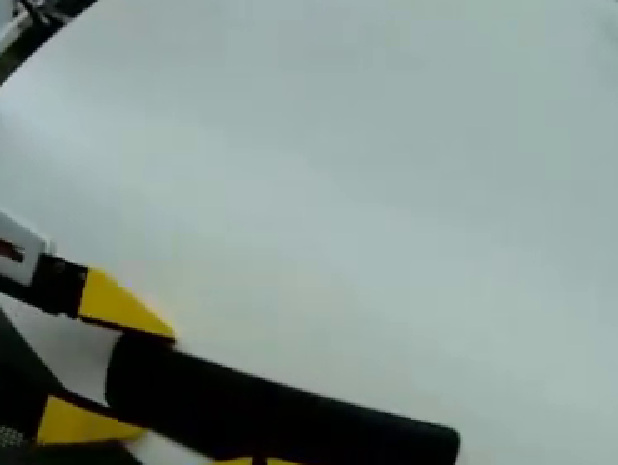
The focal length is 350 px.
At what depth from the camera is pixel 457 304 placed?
146mm

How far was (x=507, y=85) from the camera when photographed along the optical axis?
8.60 inches

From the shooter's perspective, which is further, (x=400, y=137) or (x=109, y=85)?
(x=109, y=85)

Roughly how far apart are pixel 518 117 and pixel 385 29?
0.462ft

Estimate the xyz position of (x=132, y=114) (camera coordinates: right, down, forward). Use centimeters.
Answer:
(-14.4, -10.7, 26.2)

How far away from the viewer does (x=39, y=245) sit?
10.2cm

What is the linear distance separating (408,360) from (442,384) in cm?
1.8

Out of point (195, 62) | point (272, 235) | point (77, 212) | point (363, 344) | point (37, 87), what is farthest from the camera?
point (37, 87)

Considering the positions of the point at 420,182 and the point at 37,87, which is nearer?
the point at 420,182

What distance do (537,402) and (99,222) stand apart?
26.7cm

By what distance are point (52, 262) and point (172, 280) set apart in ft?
0.242

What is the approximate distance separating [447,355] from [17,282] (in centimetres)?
17.2

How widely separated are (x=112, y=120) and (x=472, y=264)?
292 millimetres

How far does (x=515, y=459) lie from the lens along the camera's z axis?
0.350 feet

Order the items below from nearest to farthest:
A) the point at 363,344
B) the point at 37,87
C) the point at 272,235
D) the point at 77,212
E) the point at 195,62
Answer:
the point at 363,344, the point at 272,235, the point at 77,212, the point at 195,62, the point at 37,87

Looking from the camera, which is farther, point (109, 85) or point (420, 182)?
point (109, 85)

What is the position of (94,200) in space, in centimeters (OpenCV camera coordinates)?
(-14.9, -2.7, 21.6)

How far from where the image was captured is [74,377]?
13.9 centimetres

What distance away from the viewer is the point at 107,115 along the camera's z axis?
0.272 metres

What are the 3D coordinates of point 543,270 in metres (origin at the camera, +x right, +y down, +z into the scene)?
(0.118, 0.013, 0.147)

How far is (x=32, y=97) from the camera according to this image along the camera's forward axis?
1.203 ft

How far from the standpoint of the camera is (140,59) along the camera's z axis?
32.2 centimetres

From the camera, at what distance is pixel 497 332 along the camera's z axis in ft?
0.448
